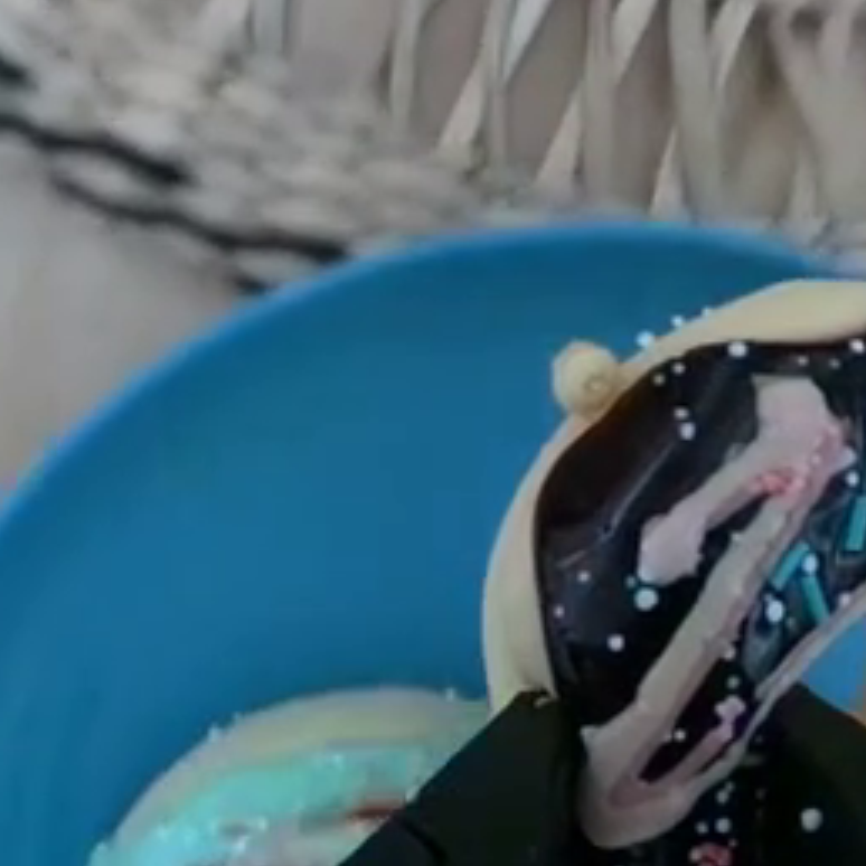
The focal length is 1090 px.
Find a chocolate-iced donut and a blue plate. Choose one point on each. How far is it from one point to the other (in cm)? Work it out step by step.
Chocolate-iced donut: pixel (850, 461), depth ~ 9.4 cm
Blue plate: pixel (229, 558), depth ~ 16.0 cm
Gap in the image plane ~ 7.4 cm
Depth gap = 16.0 - 9.4 = 6.6 cm
Straight-line distance = sqrt(gap in the image plane**2 + depth gap**2) = sqrt(7.4**2 + 6.6**2) = 9.9 cm
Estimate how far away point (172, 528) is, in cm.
15.7
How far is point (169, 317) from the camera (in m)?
0.16
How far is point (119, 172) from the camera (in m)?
0.15
